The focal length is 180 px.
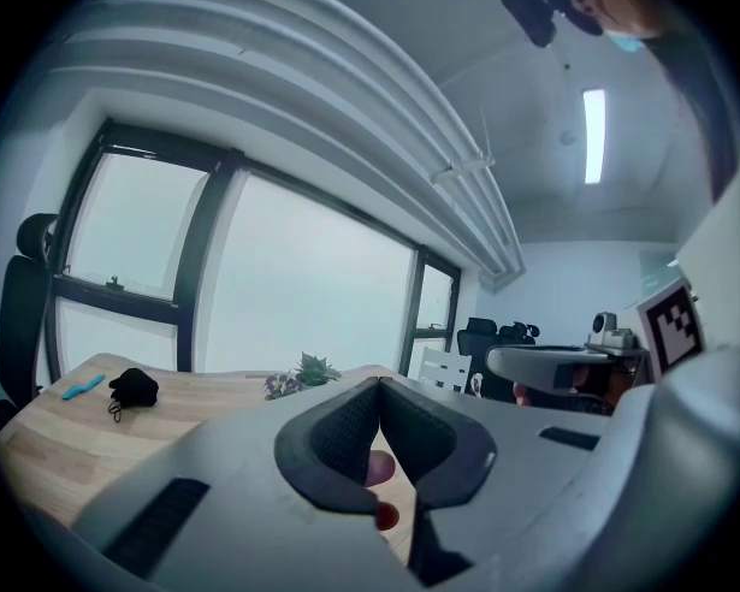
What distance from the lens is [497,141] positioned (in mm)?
1481

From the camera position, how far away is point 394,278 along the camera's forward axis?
162.6cm

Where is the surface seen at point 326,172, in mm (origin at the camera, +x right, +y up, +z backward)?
(-247, 692, -884)

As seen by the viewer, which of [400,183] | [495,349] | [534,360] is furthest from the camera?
[400,183]

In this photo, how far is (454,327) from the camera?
2.23 meters

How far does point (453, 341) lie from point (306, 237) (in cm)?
211.0

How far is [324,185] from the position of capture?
102.6cm

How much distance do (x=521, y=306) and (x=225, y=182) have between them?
3605mm

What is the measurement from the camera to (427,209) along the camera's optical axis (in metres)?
1.36

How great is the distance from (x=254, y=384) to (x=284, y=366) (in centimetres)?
52.7

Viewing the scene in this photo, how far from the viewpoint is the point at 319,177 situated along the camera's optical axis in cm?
93.5

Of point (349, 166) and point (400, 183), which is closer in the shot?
point (349, 166)

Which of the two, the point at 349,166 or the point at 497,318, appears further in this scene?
the point at 497,318

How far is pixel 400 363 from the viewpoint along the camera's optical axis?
5.469 feet

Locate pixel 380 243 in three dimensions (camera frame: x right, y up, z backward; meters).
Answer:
(0.091, 0.446, -1.501)

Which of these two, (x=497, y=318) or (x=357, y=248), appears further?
(x=497, y=318)

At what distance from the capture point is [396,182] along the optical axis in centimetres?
111.7

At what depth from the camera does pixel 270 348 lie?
1021 millimetres

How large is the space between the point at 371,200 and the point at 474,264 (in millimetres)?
1557

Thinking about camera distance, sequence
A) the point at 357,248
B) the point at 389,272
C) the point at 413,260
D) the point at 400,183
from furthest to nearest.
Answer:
the point at 413,260
the point at 389,272
the point at 357,248
the point at 400,183

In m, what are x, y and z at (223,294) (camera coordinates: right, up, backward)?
(-0.805, 0.005, -0.842)

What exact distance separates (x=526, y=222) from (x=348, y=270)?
3190mm

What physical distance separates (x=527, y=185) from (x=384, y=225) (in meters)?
2.60
